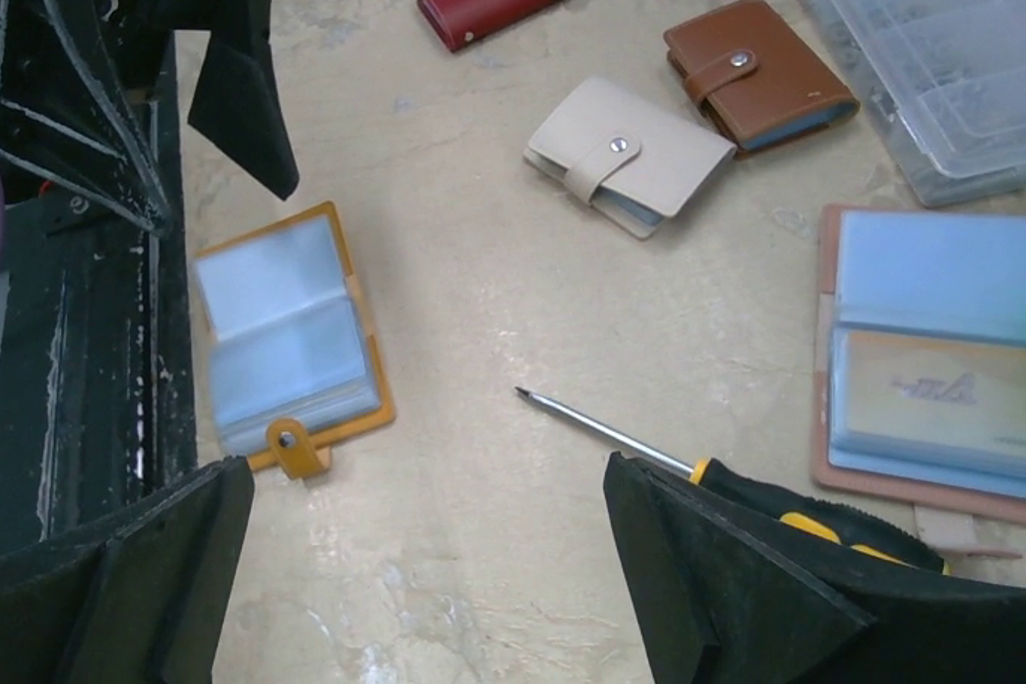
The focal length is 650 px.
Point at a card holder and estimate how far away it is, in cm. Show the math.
Position in the image: (629, 157)
Edge pixels: (593, 205), (656, 107)
Size in the image = √((656 - 593)² + (205 - 107)²) = 117 px
Actual size ≈ 7.1 cm
Distance from the camera = focal length × actual size / size in the image = 650 × 7.1 / 117 = 39.4 cm
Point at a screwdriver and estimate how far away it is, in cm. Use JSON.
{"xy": [832, 520], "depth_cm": 27.3}
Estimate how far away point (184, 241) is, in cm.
47.4
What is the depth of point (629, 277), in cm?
37.5
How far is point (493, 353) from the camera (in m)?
0.374
